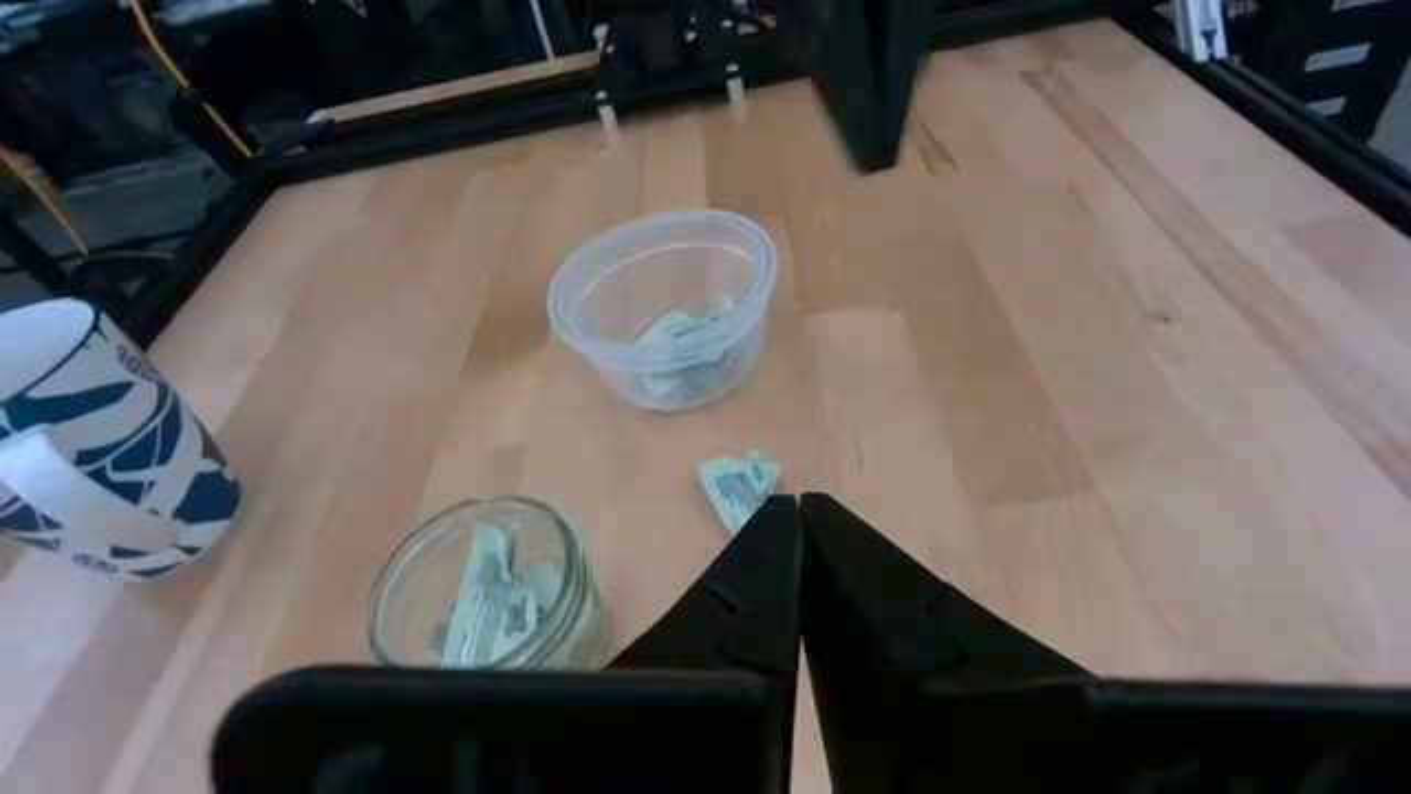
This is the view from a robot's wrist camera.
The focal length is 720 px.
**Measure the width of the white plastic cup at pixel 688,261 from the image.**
About 9.7 cm

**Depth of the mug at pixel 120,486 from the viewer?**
About 27.9 cm

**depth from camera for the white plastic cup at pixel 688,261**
About 36.3 cm

